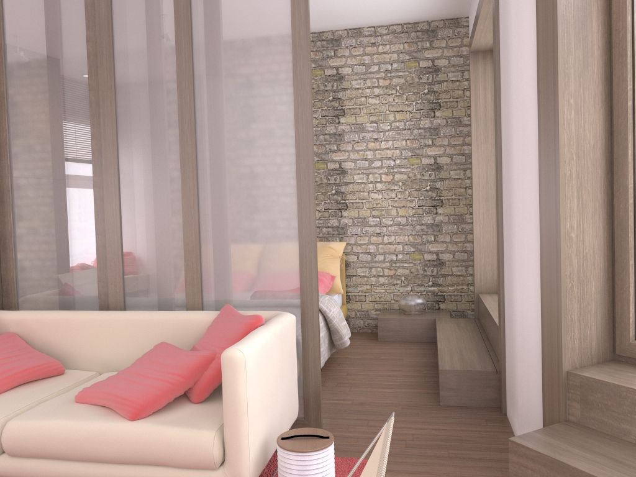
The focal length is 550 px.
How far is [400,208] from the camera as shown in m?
5.81

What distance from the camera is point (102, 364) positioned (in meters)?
3.12

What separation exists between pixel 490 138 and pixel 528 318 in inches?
109

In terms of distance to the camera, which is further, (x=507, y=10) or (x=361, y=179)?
(x=361, y=179)

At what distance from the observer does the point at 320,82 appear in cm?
592

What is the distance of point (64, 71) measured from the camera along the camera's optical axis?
3479 millimetres

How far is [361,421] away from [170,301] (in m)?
1.37

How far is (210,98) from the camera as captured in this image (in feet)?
10.5

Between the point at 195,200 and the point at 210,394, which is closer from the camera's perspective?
the point at 210,394

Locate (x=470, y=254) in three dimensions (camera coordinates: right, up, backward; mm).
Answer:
(1574, -164, -5686)

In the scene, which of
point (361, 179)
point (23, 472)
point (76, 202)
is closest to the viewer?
point (23, 472)

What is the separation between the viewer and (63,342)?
317cm

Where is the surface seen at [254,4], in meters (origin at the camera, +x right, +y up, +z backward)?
(-0.36, 1.33, -3.12)

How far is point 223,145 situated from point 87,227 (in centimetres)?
107

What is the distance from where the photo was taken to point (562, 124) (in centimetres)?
259

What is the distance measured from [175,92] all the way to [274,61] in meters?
0.65

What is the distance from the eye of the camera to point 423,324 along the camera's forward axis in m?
5.38

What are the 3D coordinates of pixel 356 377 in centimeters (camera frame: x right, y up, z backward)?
(30, -108, -429)

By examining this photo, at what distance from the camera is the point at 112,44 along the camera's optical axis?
336 cm

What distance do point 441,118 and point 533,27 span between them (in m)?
2.98

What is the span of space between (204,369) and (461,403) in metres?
1.86

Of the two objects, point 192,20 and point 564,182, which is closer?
point 564,182

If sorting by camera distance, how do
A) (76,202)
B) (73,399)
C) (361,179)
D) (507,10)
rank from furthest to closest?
(361,179)
(76,202)
(507,10)
(73,399)
